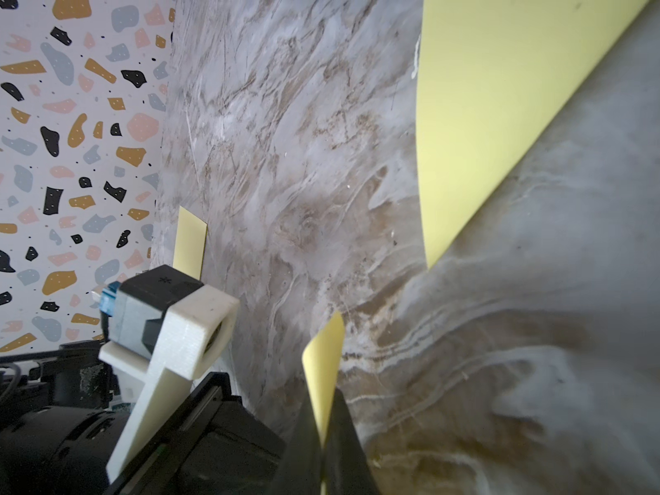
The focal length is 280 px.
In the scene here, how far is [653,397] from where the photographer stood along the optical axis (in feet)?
0.238

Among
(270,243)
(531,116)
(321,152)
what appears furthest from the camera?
(270,243)

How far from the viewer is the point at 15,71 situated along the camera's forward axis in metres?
0.479

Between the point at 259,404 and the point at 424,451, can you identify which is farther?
the point at 259,404

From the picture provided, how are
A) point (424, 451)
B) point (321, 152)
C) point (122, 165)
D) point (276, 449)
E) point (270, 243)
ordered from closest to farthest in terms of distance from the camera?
point (424, 451)
point (276, 449)
point (321, 152)
point (270, 243)
point (122, 165)

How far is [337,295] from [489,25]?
12.7cm

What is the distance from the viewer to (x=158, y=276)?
134 millimetres

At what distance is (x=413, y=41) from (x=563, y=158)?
0.278 ft

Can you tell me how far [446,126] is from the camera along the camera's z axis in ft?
0.331

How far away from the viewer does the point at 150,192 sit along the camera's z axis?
64.2 centimetres

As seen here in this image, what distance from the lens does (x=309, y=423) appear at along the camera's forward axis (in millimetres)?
75

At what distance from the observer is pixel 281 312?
0.670 ft

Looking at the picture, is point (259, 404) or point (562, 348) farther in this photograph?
point (259, 404)

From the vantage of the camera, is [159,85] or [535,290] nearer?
[535,290]

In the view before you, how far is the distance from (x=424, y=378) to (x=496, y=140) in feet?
0.293

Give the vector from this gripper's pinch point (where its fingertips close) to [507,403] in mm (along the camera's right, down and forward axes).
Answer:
(62, -1, 1)

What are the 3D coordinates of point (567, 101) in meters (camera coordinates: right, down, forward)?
(0.074, -0.043, 0.088)

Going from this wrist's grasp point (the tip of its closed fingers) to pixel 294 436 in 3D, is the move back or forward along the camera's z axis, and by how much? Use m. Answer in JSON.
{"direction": "back", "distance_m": 0.024}

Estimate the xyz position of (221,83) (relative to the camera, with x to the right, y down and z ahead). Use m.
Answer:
(-0.128, -0.181, 0.324)

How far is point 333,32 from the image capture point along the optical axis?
0.175m

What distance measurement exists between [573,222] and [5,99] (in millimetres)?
797

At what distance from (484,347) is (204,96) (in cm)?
42.1

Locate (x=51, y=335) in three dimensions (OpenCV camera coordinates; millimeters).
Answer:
(-610, 179, 595)

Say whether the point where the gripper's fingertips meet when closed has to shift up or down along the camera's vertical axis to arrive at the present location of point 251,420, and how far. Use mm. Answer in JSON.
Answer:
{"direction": "down", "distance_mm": 43}

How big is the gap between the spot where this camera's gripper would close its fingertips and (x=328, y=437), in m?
0.023

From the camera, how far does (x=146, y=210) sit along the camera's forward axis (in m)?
0.646

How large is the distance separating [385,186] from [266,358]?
155 mm
